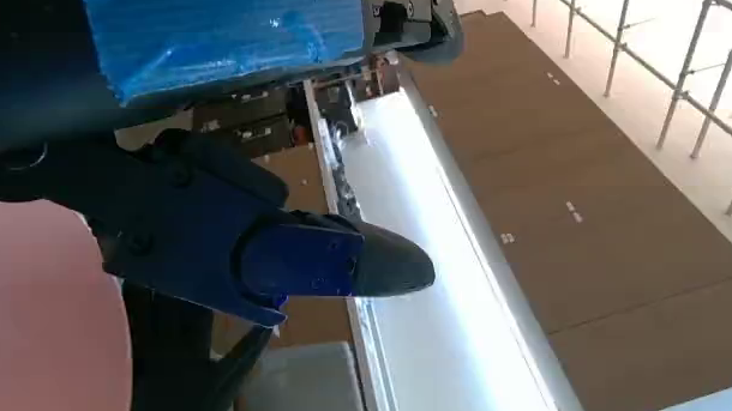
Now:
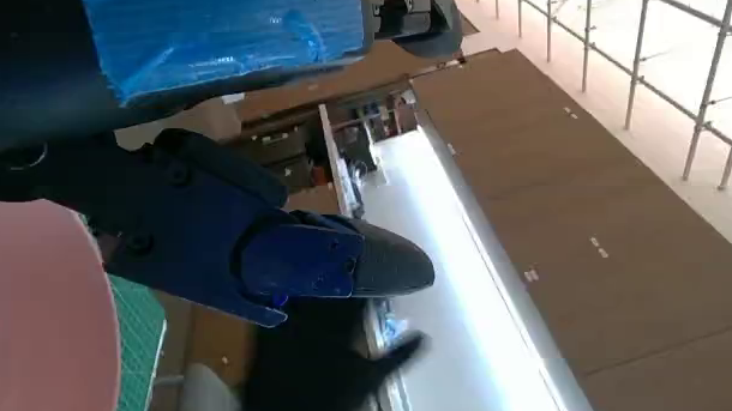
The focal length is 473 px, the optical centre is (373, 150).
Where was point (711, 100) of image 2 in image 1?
[690, 69]
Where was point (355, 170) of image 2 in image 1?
[336, 131]
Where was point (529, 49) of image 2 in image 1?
[515, 12]
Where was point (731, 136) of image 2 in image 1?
[707, 105]
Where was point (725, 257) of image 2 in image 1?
[692, 222]
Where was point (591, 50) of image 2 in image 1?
[576, 16]
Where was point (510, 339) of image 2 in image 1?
[484, 298]
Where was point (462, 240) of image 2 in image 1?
[441, 202]
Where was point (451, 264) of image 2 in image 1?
[429, 224]
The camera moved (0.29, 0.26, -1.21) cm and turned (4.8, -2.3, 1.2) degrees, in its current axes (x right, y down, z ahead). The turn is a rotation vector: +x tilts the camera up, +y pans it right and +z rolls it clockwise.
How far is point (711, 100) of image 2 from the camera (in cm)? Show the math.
Match in image 1: (690, 69)
Lens distortion: small
With the camera's turn undone = (690, 69) rotated by (-4.8, 2.3, -1.2) degrees = (713, 101)
Parallax in x = 713 - 711 = 2 px, too small to triangulate
Depth by eye ≈ 255.2 cm
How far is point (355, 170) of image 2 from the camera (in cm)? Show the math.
Match in image 1: (336, 131)
Lens distortion: small
With the camera's turn undone = (336, 131) rotated by (-4.8, 2.3, -1.2) degrees = (355, 171)
Parallax in y = 171 - 170 = 1 px, too small to triangulate
Depth by eye ≈ 313.2 cm
